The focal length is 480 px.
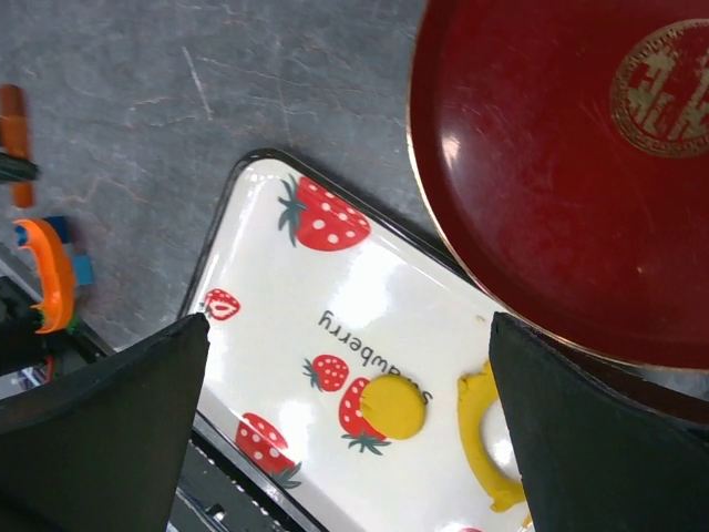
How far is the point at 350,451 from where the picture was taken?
39.9cm

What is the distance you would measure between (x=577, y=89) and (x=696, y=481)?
0.887 ft

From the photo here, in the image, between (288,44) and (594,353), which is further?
(288,44)

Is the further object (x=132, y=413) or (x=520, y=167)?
(x=520, y=167)

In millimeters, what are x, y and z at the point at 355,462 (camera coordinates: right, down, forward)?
(1, 164, 398)

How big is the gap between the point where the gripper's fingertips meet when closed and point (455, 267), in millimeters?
184

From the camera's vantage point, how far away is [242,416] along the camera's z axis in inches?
17.73

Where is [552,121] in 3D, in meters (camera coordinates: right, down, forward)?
(0.120, -0.087, 0.289)

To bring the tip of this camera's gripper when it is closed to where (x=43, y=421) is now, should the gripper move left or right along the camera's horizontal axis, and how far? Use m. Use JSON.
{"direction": "left", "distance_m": 0.044}

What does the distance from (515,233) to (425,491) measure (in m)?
0.21

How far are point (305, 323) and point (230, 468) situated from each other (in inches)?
7.56

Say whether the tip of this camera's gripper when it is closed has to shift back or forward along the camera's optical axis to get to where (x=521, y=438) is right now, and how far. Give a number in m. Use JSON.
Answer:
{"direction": "back", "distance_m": 0.028}

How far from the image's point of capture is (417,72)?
301 millimetres

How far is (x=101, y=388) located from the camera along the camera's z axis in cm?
8.7

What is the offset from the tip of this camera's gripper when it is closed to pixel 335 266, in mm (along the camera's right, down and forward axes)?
(-13, -17, 227)

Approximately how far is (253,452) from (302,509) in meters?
0.07

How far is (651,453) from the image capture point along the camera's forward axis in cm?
6.9

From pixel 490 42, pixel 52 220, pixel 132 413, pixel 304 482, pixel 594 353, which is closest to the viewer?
pixel 132 413

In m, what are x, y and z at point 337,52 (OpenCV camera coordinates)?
(-0.012, -0.156, 0.350)

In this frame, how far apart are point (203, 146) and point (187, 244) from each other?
0.306ft

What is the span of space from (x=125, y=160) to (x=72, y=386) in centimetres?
44.4

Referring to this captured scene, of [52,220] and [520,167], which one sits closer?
[520,167]

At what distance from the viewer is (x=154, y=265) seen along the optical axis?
47.9cm

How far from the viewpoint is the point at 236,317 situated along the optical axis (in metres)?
0.43

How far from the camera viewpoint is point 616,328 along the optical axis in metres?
0.29

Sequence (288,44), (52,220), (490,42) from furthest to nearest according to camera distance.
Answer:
(52,220) > (288,44) > (490,42)

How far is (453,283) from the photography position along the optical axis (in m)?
0.33
